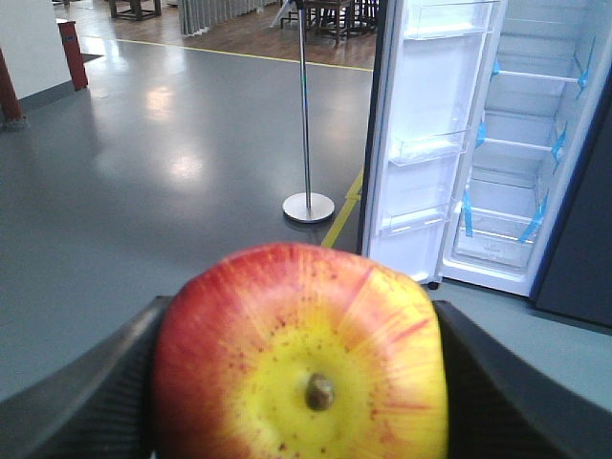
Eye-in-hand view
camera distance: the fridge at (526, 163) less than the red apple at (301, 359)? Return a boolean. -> false
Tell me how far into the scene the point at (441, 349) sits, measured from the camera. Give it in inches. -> 3.9 inches
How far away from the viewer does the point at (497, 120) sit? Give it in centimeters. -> 203.9 centimeters
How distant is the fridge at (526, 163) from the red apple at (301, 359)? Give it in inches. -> 87.7 inches
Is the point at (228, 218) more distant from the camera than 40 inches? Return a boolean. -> true
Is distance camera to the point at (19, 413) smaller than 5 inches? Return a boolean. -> true
